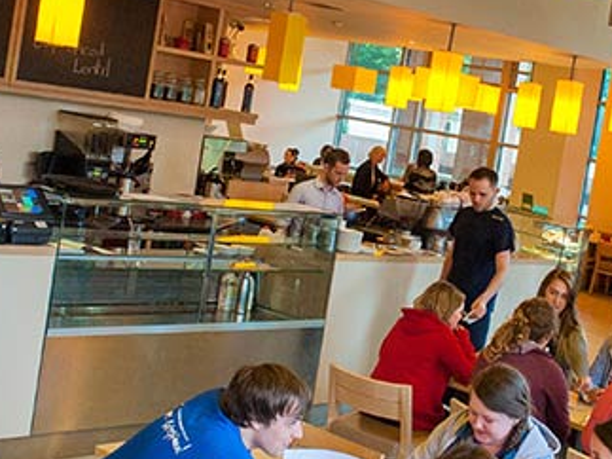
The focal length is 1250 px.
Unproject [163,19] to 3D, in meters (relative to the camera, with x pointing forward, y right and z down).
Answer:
(9.64, -1.09, -1.61)

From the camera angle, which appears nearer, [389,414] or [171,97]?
[389,414]

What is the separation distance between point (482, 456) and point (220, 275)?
146 inches

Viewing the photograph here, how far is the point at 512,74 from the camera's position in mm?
17307

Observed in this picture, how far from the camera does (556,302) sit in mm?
6358

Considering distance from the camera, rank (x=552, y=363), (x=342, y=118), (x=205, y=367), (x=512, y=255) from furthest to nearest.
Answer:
(x=342, y=118) → (x=512, y=255) → (x=205, y=367) → (x=552, y=363)

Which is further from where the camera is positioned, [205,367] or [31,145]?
[31,145]

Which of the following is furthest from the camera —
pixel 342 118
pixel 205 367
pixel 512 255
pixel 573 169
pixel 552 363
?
pixel 342 118

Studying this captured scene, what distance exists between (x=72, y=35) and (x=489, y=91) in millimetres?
6029

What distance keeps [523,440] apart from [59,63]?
588 centimetres

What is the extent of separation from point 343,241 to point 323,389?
882 millimetres

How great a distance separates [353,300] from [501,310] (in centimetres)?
176

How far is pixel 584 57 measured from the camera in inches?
379

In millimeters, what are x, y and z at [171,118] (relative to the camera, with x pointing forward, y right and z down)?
(10164, -1090, -899)

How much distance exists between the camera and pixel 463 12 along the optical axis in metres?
8.18

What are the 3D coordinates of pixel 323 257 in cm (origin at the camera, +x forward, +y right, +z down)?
(691, 9, 15)

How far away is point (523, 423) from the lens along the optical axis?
389 centimetres

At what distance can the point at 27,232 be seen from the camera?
561 cm

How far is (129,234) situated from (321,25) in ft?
18.1

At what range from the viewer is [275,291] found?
268 inches

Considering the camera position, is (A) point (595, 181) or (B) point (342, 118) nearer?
(A) point (595, 181)

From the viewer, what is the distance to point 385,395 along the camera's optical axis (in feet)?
17.9

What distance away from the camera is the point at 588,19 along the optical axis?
9.47m
